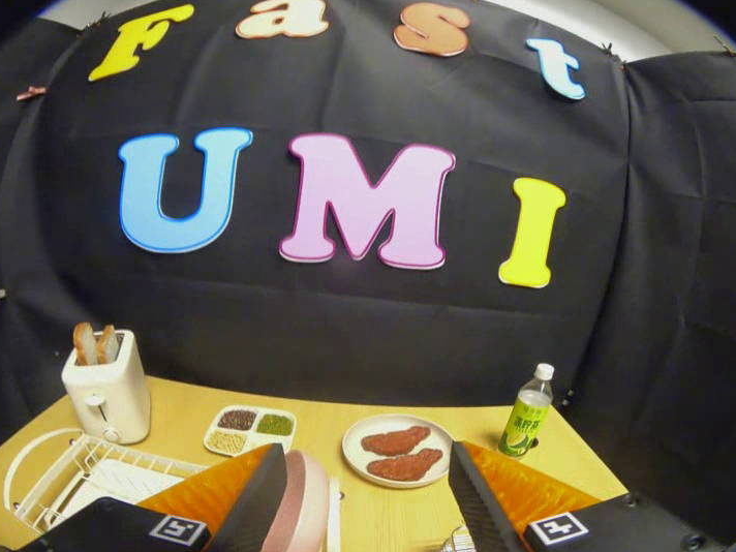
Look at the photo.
How far into the scene is the spot at pixel [512, 450], counting from the camera?
~18.2 in.
What depth does the camera see the spot at pixel [277, 123] at?
~23.5 in.
Which is the far one, the spot at pixel [106, 400] or the spot at pixel [183, 515]?
The spot at pixel [106, 400].
Camera distance of the spot at pixel [215, 175]?
~23.4 in.
Report the depth value at the spot at pixel [633, 313].
~28.7 in.
From this vantage point, how far off is the spot at pixel [238, 323]?
~25.8 in.
